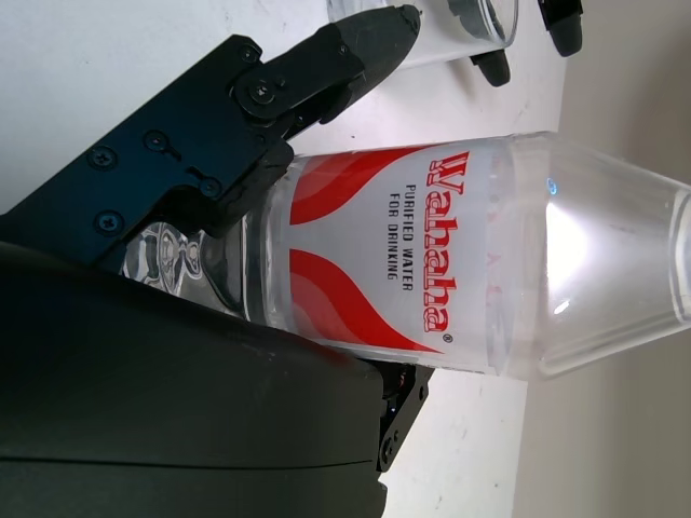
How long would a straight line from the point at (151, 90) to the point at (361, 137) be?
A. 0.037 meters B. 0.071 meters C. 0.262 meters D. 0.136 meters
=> D
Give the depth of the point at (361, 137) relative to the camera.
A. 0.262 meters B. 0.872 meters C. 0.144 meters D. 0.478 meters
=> A
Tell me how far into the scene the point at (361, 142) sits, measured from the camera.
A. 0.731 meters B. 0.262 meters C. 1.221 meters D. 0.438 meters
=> B
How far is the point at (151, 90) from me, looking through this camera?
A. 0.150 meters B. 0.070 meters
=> A
